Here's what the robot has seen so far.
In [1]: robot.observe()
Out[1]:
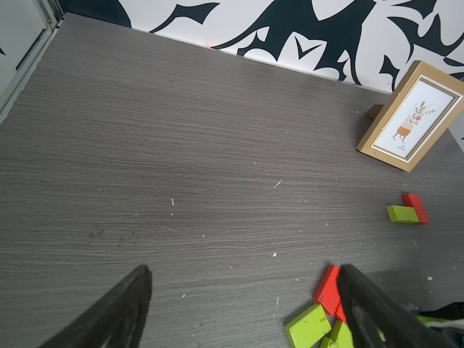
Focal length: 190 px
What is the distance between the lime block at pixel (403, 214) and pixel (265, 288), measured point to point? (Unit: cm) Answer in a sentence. The lime block at pixel (403, 214) and pixel (265, 288) sit about 33 centimeters from each other.
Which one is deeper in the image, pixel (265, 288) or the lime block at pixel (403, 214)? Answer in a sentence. Of the two, the lime block at pixel (403, 214) and pixel (265, 288), the farther is the lime block at pixel (403, 214).
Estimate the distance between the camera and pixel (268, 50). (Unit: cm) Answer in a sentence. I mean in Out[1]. The distance from the camera to pixel (268, 50) comes out to 53 centimeters.
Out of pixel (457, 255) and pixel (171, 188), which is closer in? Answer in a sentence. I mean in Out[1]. For pixel (457, 255) versus pixel (171, 188), closer to the camera is pixel (171, 188).
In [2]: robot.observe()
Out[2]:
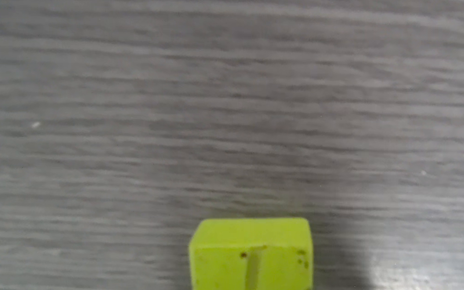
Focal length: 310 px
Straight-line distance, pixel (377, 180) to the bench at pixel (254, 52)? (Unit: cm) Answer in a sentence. Between pixel (377, 180) and the bench at pixel (254, 52), the distance is 5 centimeters.
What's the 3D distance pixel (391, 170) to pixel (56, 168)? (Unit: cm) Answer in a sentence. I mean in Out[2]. As the crow flies, pixel (391, 170) to pixel (56, 168) is 9 centimeters.
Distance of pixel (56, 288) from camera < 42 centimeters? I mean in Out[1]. yep
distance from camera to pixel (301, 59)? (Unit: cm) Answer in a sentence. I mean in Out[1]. The depth of pixel (301, 59) is 55 centimeters.
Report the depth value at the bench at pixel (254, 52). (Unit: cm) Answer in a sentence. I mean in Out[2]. The bench at pixel (254, 52) lies at roughly 8 centimeters from the camera.
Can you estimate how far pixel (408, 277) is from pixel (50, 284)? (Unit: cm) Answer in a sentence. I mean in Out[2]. The estimated distance from pixel (408, 277) to pixel (50, 284) is 11 centimeters.
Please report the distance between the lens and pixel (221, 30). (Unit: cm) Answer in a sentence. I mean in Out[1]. From the lens, pixel (221, 30) is about 49 centimeters away.
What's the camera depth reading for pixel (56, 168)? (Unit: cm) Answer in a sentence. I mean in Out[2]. The distance from the camera to pixel (56, 168) is 9 centimeters.
